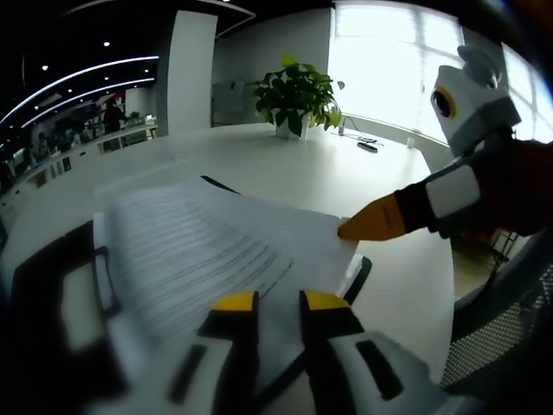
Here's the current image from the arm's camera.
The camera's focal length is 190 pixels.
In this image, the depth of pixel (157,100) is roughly 2108 millimetres.
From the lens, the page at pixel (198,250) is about 160 millimetres away.
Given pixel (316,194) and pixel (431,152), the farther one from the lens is pixel (431,152).
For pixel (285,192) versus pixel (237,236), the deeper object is pixel (285,192).
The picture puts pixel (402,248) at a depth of 188 millimetres.
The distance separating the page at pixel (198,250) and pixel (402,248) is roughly 229 millimetres.
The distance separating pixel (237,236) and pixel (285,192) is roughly 136 millimetres.
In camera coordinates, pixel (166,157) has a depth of 458 millimetres.
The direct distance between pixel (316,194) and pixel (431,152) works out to 2112 millimetres.
